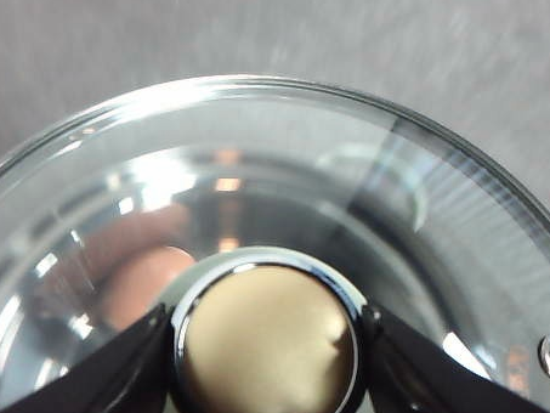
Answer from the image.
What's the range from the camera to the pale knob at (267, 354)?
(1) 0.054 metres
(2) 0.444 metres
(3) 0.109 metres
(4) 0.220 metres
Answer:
3
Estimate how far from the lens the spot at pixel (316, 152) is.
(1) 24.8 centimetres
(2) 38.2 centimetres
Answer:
1
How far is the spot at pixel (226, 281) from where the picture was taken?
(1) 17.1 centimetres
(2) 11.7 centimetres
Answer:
2
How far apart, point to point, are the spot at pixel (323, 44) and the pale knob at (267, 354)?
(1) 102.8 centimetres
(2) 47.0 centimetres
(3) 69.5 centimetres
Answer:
2
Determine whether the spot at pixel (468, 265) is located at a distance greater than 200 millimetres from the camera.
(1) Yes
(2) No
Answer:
1
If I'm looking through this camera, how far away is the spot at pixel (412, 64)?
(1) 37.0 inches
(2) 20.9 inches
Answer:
2
